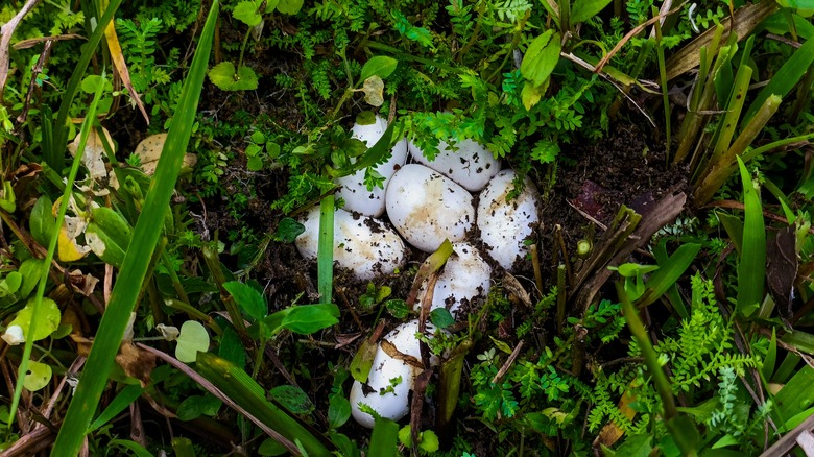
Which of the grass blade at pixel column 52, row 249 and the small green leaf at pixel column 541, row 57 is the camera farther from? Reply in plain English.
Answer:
Of the grass blade at pixel column 52, row 249 and the small green leaf at pixel column 541, row 57, the more distant from the viewpoint is the small green leaf.
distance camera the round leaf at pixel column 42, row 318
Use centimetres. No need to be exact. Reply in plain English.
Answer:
The z-distance from the camera to the round leaf at pixel column 42, row 318 is 27 centimetres.
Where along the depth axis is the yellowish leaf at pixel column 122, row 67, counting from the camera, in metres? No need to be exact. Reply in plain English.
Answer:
In this image, the depth of the yellowish leaf at pixel column 122, row 67 is roughly 0.30 metres.
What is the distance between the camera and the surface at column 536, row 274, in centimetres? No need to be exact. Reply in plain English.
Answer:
The camera sees the surface at column 536, row 274 at a depth of 30 centimetres.
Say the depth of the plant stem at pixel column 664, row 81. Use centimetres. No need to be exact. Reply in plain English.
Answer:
The plant stem at pixel column 664, row 81 appears at a camera distance of 29 centimetres.
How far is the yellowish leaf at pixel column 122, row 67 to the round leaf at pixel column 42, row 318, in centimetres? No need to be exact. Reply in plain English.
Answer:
As the crow flies, the yellowish leaf at pixel column 122, row 67 to the round leaf at pixel column 42, row 318 is 8 centimetres.
